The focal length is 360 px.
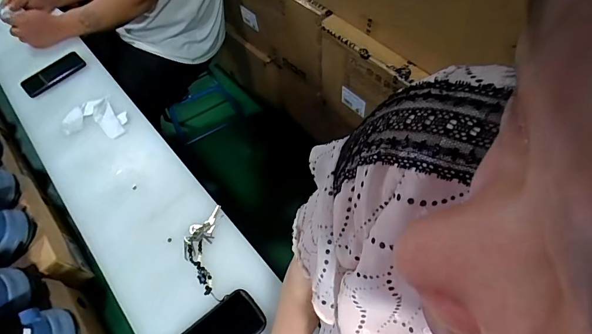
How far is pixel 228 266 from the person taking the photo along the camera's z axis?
0.65 metres

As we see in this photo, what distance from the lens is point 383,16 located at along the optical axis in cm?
103.2

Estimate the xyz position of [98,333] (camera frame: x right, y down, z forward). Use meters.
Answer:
(-0.345, 0.290, 0.631)

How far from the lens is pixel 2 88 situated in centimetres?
95.6

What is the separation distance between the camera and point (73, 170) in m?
0.78

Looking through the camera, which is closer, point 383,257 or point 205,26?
point 383,257

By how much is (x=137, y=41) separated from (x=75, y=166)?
1.776 ft

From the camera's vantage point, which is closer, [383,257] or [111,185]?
[383,257]

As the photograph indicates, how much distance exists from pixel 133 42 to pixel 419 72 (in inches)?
35.11

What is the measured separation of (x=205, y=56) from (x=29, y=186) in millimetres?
720

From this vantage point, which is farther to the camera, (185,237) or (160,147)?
(160,147)

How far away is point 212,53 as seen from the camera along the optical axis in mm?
1310

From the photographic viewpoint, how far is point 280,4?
1.07 m

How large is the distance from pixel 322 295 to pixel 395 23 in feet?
3.26

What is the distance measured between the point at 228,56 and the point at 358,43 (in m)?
0.88

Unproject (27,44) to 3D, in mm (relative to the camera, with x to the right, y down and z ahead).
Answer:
(-757, -344, 1018)

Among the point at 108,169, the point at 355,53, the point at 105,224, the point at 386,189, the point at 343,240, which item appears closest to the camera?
the point at 386,189

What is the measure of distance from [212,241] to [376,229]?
0.53 metres

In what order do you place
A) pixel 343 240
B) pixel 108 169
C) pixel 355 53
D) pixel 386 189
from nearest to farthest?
1. pixel 386 189
2. pixel 343 240
3. pixel 108 169
4. pixel 355 53

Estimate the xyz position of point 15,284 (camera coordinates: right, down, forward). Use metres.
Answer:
(-0.419, 0.176, 0.539)

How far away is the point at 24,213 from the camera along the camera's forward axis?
0.62 meters

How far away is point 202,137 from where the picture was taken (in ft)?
5.62

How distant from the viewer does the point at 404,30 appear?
1101 millimetres
